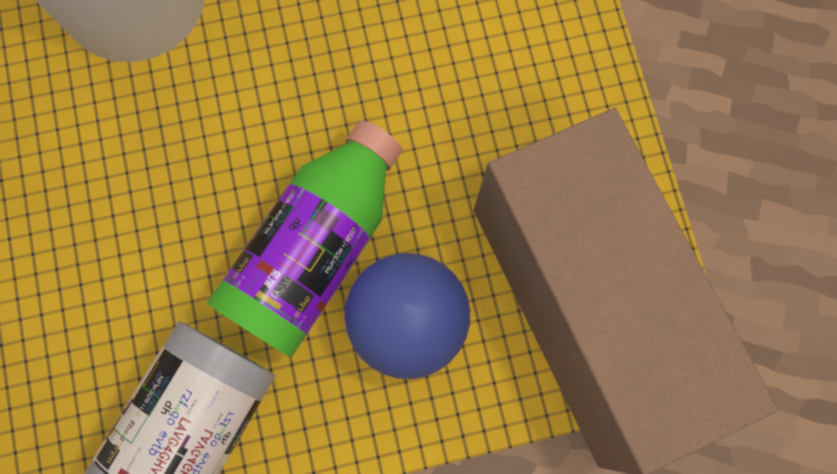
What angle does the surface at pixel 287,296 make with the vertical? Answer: 63 deg.
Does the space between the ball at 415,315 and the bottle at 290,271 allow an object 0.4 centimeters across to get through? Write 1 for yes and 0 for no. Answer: 1
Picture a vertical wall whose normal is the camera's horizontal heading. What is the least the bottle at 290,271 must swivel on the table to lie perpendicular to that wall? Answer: 29 deg.
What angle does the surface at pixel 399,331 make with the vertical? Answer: 67 deg.
